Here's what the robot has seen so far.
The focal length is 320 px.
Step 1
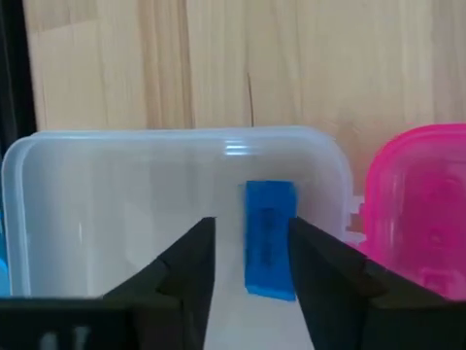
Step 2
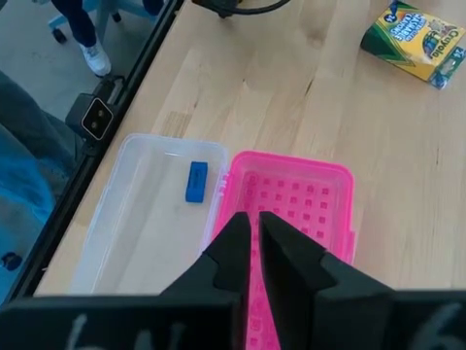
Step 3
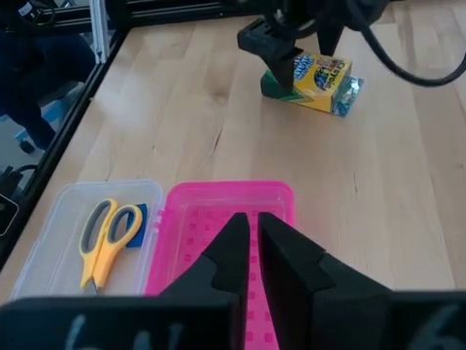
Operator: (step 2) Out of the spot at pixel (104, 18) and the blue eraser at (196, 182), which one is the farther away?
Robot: the spot at pixel (104, 18)
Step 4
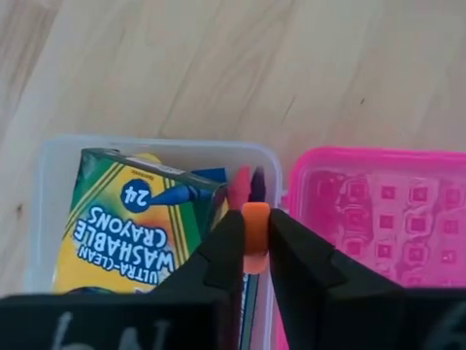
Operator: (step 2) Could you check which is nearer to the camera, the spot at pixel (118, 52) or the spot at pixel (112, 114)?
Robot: the spot at pixel (112, 114)
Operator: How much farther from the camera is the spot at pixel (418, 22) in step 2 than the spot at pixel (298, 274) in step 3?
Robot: 13.3 in
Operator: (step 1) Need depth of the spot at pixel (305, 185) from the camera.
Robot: roughly 5.1 in
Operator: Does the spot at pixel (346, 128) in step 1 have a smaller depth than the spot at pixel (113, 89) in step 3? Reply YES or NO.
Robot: YES
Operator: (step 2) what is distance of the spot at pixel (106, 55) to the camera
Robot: roughly 55.5 in
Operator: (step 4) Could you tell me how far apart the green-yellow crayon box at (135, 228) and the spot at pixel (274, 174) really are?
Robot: roughly 2.9 in
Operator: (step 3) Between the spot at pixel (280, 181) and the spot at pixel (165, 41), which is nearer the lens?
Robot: the spot at pixel (280, 181)
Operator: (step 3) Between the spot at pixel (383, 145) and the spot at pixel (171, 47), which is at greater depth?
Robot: the spot at pixel (171, 47)
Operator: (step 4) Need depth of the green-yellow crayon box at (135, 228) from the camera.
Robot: roughly 5.8 in
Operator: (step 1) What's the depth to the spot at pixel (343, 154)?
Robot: roughly 4.9 in
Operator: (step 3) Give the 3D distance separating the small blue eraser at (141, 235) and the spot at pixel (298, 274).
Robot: roughly 12.1 in
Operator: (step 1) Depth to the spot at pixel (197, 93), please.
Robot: roughly 5.4 in
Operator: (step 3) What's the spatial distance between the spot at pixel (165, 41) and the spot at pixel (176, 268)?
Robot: roughly 16.5 in
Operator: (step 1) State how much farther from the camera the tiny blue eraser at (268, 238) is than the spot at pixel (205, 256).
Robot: roughly 1.6 in
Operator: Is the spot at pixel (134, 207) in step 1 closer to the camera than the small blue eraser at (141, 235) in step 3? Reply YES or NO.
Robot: YES
